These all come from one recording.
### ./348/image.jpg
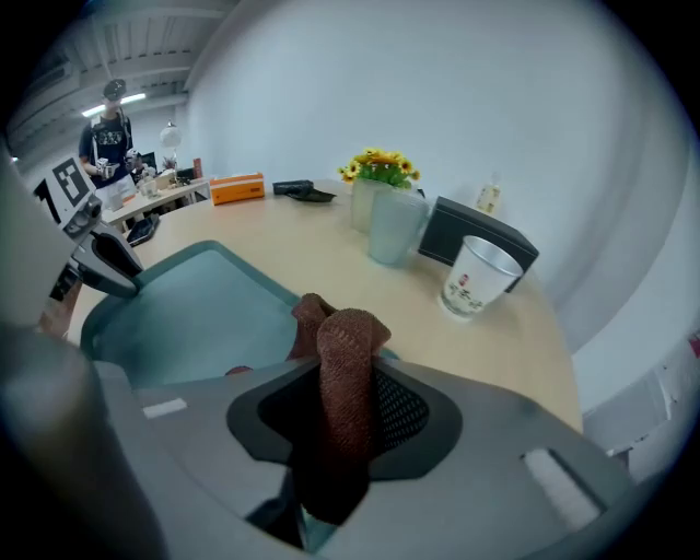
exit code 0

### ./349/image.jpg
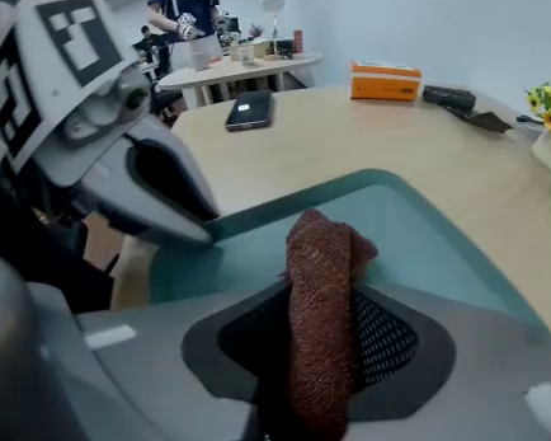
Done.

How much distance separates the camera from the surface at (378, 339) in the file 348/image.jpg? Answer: approximately 10.6 centimeters
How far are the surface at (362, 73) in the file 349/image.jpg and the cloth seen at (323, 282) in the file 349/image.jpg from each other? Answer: approximately 39.5 centimeters
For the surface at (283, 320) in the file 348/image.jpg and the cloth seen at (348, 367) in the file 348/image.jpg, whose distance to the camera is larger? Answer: the surface at (283, 320) in the file 348/image.jpg
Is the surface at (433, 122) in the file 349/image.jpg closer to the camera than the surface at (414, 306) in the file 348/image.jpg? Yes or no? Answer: no
